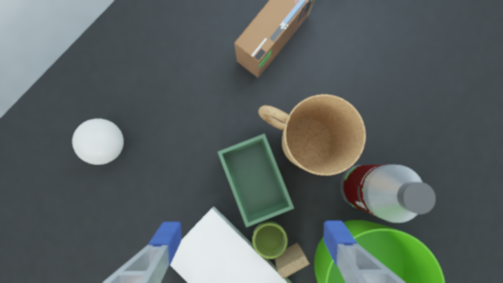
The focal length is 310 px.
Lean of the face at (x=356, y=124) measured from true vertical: 3 deg
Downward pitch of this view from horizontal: 86 deg
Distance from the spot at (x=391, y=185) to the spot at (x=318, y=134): 145 mm
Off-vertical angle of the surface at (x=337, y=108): 4 deg
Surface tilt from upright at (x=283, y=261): 0 deg
